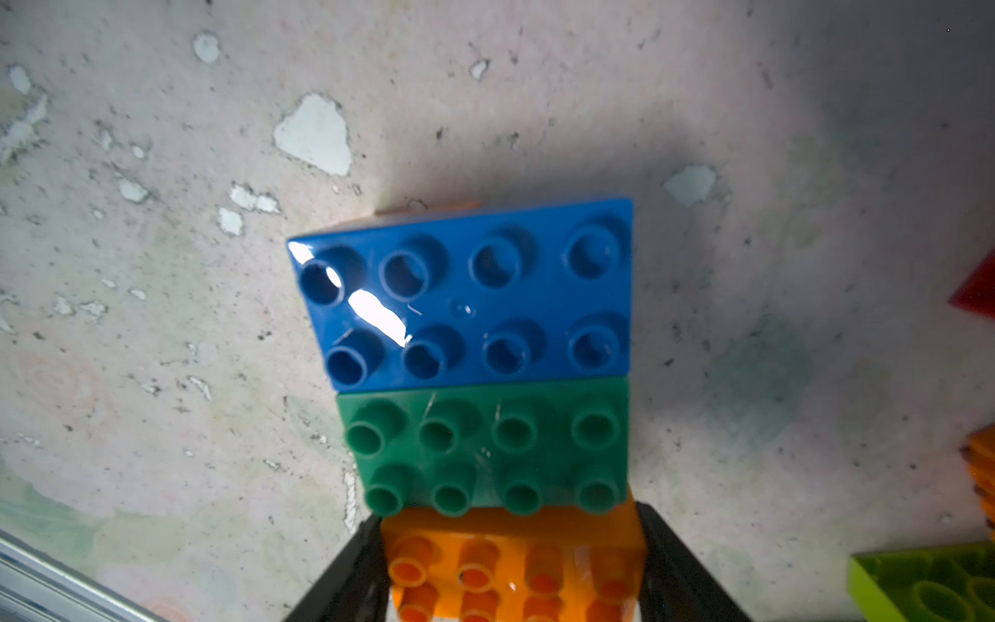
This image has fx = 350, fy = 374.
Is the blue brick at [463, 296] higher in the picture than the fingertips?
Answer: Yes.
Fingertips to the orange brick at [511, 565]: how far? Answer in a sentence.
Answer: The straight-line distance between the gripper tips and the orange brick at [511, 565] is 1.3 cm.
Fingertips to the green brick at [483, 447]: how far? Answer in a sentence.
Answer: The straight-line distance between the gripper tips and the green brick at [483, 447] is 3.2 cm.
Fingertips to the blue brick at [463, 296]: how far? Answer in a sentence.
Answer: The straight-line distance between the gripper tips and the blue brick at [463, 296] is 6.3 cm.
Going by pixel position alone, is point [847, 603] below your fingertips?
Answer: Yes.
